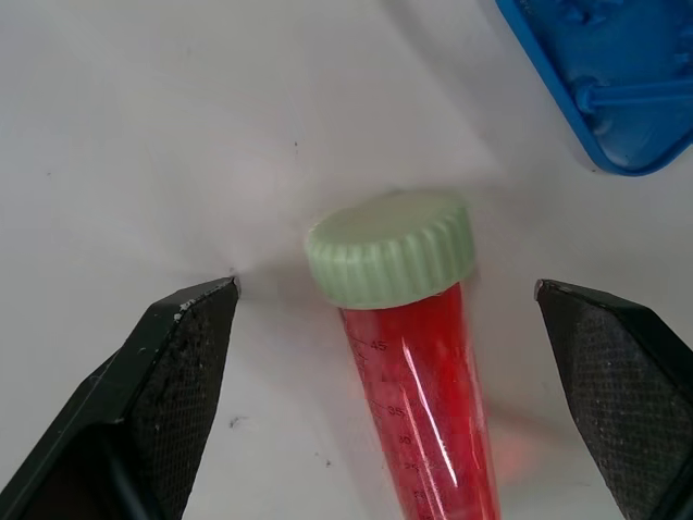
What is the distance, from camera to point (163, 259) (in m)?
0.096

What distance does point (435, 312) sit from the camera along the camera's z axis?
9.0 cm

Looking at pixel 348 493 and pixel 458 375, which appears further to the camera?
pixel 348 493

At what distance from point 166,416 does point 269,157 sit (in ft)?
0.183

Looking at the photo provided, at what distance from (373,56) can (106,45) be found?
53 mm

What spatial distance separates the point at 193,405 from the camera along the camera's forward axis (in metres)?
0.072

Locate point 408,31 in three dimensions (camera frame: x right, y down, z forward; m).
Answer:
(0.013, -0.048, 0.090)

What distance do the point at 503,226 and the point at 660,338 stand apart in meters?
0.048

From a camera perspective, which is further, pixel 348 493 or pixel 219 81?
pixel 348 493

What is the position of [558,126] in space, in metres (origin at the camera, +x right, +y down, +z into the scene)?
(0.050, -0.032, 0.101)

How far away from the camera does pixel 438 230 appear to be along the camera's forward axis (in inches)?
3.19

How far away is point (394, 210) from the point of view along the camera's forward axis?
0.304 ft

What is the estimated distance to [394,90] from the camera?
9.4 cm

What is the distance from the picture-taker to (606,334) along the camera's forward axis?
0.238 feet

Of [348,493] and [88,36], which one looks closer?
[88,36]

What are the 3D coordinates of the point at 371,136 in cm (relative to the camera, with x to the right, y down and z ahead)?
(0.6, -2.8, 9.6)

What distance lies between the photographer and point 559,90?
0.308ft

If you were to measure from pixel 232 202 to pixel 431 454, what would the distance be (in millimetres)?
73

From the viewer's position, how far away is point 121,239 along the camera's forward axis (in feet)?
0.307

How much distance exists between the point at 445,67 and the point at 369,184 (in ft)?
0.099

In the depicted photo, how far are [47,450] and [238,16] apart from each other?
0.080m
